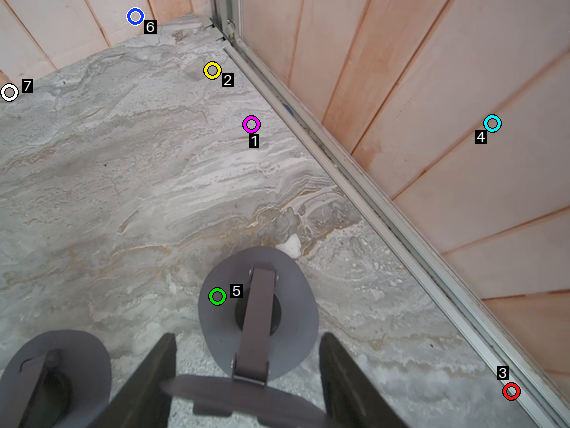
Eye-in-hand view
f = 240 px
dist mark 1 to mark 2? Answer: 8.8 cm
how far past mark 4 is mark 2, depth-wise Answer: 8.2 cm
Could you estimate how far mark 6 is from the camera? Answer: 27.2 cm
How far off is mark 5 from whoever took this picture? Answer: 17.0 cm
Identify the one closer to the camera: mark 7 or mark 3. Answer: Mark 3
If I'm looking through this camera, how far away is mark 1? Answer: 24.8 cm
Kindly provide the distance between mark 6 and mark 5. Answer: 33.9 cm
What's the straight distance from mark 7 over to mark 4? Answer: 47.7 cm
